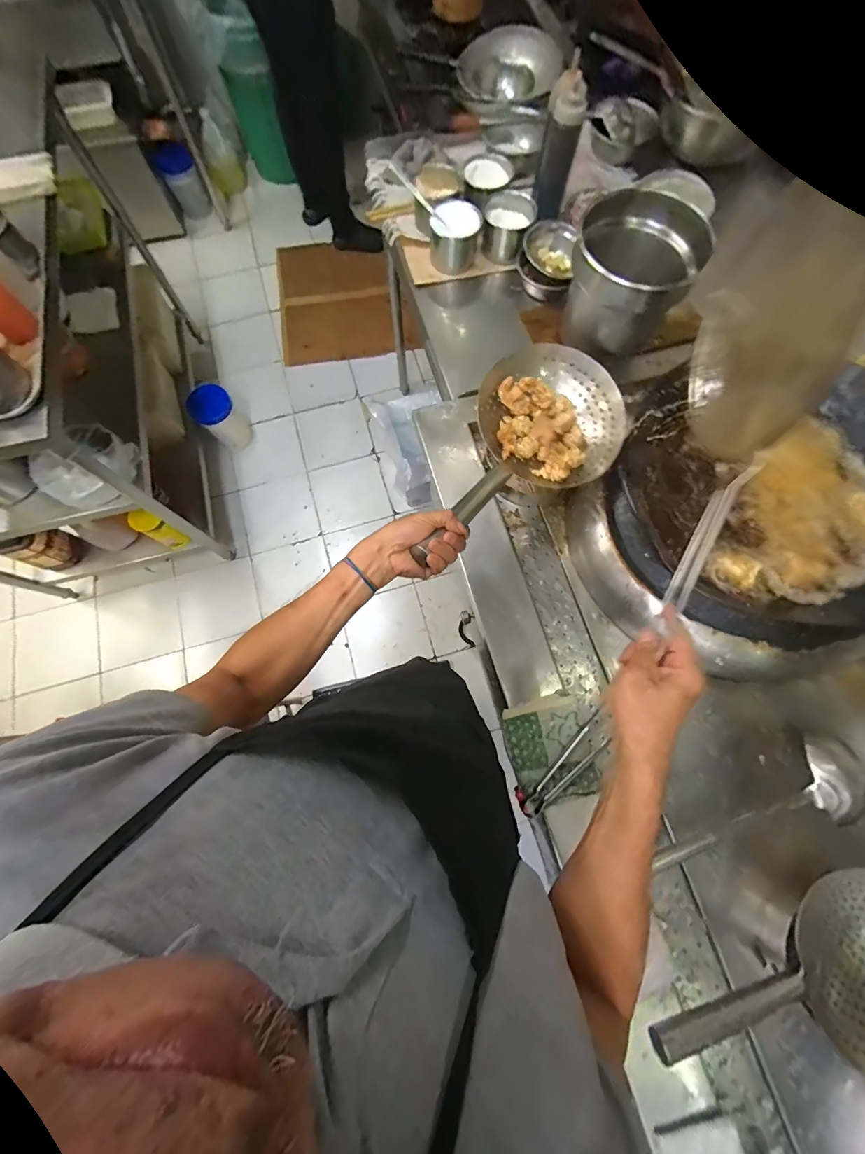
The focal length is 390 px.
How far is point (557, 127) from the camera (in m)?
0.799
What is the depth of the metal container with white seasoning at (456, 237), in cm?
89.7
